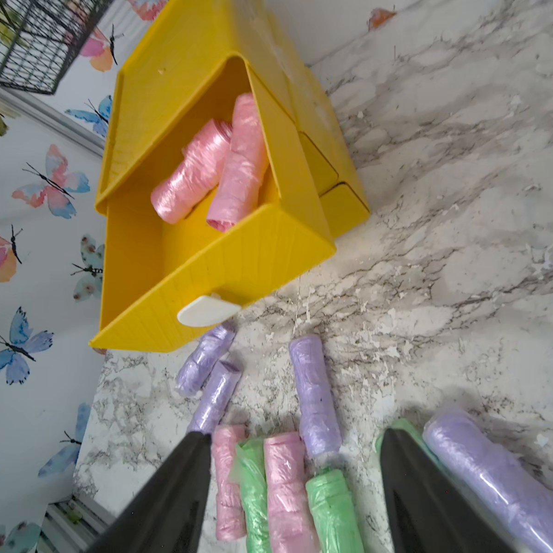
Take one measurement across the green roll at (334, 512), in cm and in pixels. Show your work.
Actual size: about 3.7 cm
Edge pixels: (313, 518), (354, 508)
Apparent size = sqrt((354 - 313)^2 + (518 - 508)^2) = 42 px
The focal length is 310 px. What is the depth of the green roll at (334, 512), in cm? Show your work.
Distance = focal length * actual size / apparent size = 310 * 3.7 / 42 = 27.3 cm
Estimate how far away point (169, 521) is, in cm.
7.5
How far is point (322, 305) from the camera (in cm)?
37.5
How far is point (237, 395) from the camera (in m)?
0.42
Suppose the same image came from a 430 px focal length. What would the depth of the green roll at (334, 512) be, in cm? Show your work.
Distance = focal length * actual size / apparent size = 430 * 3.7 / 42 = 37.9 cm
